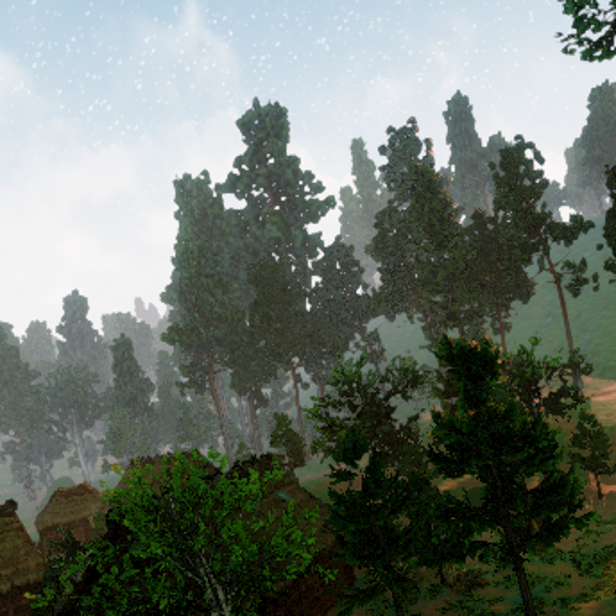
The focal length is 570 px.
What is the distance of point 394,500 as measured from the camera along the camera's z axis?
74.1 feet

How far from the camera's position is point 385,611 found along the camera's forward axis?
2687cm

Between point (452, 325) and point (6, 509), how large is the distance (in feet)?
167

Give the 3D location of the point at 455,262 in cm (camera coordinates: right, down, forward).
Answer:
(1978, -573, 7353)

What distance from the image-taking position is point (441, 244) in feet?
239

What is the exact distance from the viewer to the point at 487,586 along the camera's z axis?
26.7 meters

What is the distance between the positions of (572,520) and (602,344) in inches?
2626

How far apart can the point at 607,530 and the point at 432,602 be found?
462 inches

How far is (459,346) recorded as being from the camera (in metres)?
19.5

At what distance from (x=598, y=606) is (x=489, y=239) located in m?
56.0

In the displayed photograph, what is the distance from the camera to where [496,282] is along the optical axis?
230 ft

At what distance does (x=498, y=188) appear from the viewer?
67939 millimetres

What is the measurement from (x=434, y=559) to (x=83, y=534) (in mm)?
54253

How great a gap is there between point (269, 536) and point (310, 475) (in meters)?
50.5

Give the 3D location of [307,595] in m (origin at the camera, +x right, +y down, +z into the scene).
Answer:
(0.11, 13.92, 26.82)

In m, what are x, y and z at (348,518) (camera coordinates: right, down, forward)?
(1.71, 8.33, 21.89)

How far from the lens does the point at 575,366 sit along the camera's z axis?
60.5 meters

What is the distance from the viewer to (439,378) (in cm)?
5517
